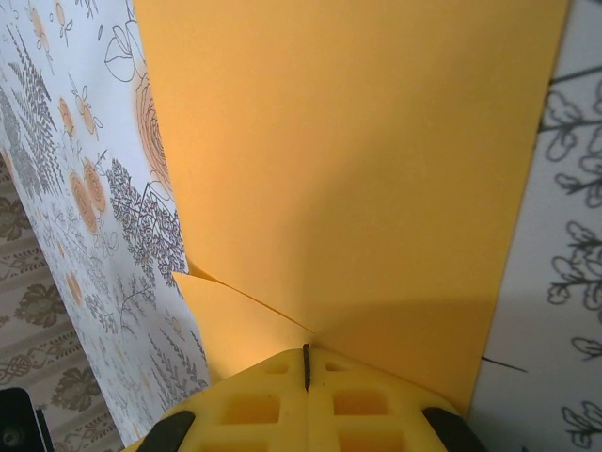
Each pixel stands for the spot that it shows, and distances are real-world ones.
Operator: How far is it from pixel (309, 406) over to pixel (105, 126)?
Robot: Approximately 5.7 in
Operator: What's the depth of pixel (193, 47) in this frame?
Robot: Approximately 3.4 in
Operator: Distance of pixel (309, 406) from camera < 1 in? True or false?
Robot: False
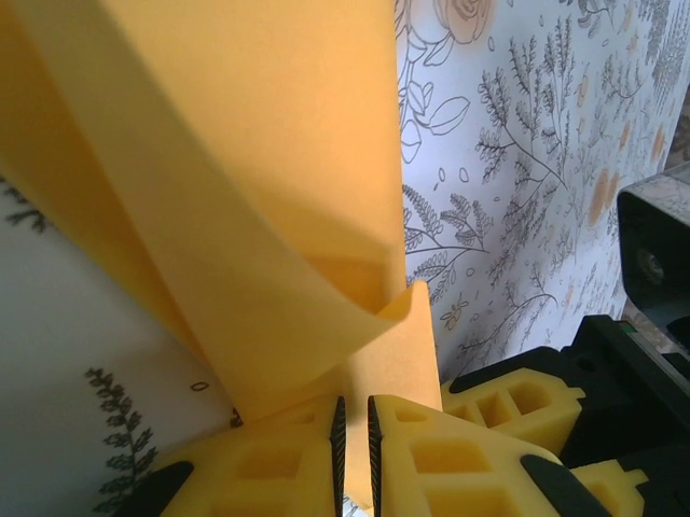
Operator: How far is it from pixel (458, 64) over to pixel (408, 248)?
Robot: Approximately 1.9 in
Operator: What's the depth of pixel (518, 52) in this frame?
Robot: Approximately 5.2 in
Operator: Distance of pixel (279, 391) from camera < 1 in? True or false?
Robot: False
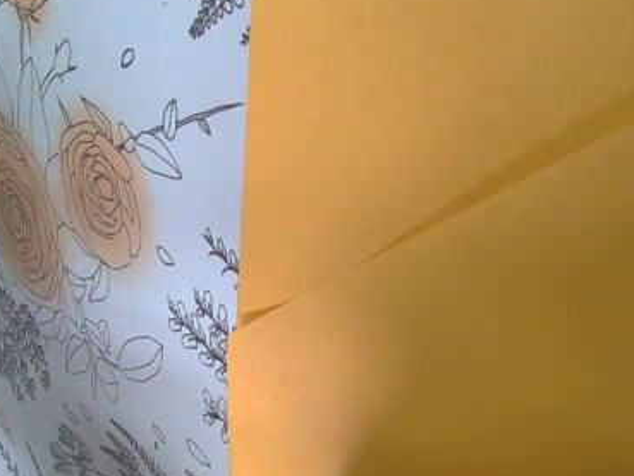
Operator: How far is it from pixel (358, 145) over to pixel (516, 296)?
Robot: Approximately 0.9 in
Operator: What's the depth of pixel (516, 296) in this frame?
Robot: Approximately 2.5 in
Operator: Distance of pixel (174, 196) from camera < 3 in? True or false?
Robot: False
